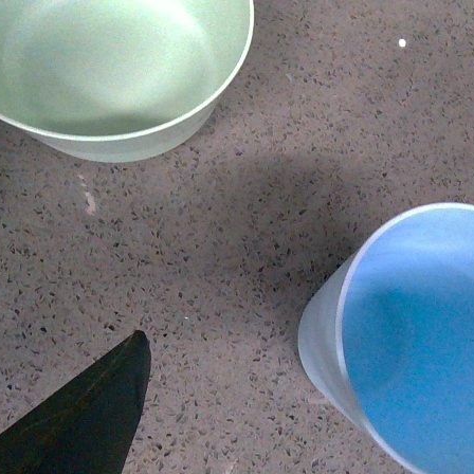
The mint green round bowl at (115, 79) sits 165 millimetres from the gripper's fingertips.
